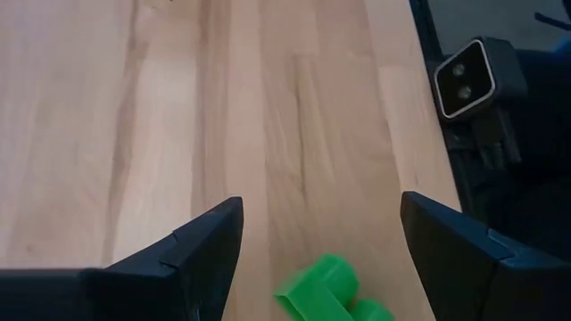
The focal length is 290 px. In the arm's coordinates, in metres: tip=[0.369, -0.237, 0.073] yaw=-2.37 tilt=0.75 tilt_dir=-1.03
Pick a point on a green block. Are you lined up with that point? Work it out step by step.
Green block: at (332, 290)
Going straight down, the gripper lands at: (281, 237)
Error right in the picture: about 0.020 m
Error up in the picture: about -0.028 m
Picture right, in the arm's axes = (cos(yaw), sin(yaw)) = (cos(-2.37), sin(-2.37)) = (-0.717, -0.697)
Picture up, in the arm's axes = (-sin(yaw), cos(yaw)) = (0.697, -0.717)
Move = error right * picture right + error up * picture up = 0.020 * (-0.717, -0.697) + (-0.028) * (0.697, -0.717) = (-0.034, 0.006) m
New position = tip + move = (0.369, -0.237) + (-0.034, 0.006) = (0.335, -0.231) m
Length of the move = sqrt((-0.034)^2 + 0.006^2) = 0.035 m
Lined up (within 0.02 m)? 0.035 >= 0.02, so no
